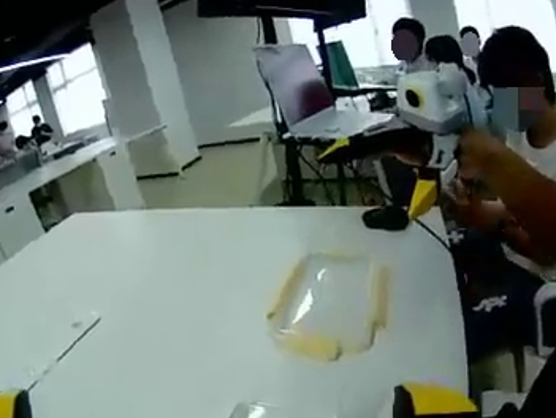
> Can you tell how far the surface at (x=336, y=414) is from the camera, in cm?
Roughly 30.2 cm from the viewpoint.
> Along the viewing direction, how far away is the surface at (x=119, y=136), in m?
3.739 m from the camera.
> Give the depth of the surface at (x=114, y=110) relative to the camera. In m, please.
Its depth is about 4.059 m.
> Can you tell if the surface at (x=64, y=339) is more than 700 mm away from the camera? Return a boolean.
False
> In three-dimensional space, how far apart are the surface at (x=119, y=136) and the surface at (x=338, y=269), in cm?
Approximately 392.0 cm.
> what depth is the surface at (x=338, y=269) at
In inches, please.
Around 21.4 in.
